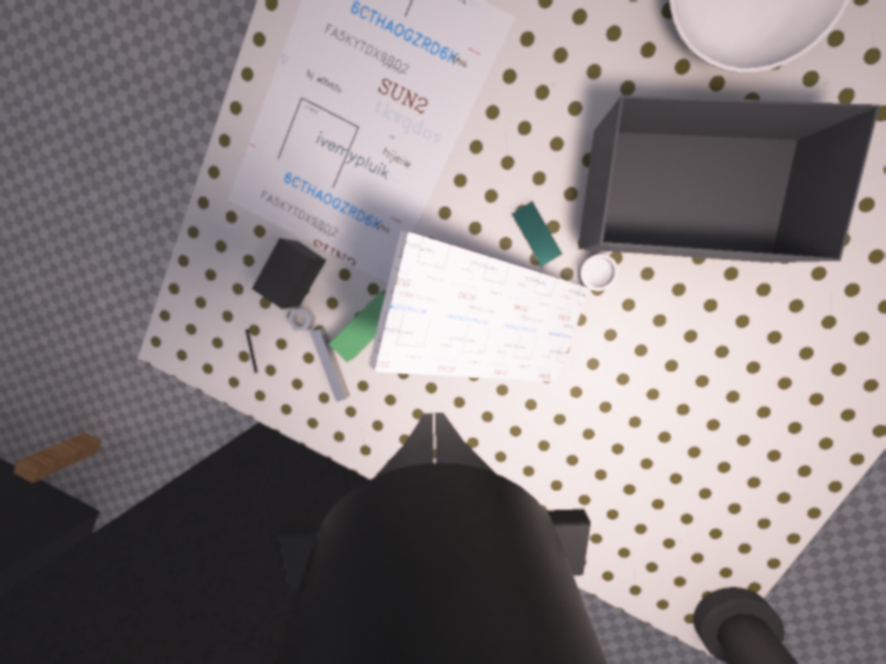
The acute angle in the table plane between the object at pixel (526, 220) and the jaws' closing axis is 60°.
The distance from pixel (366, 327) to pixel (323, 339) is 5.9 centimeters.
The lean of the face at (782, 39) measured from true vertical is 54°.
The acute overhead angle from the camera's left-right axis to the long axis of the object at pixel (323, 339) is 72°.
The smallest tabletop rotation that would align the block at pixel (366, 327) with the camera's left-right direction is 44°.
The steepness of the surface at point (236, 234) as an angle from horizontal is 0°.
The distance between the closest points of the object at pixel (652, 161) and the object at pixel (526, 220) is 1.7 centimeters.
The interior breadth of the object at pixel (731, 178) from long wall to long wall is 11.6 centimeters.
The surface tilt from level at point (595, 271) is 0°.
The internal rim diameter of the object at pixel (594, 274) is 3.2 centimeters.
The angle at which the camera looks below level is 79°.
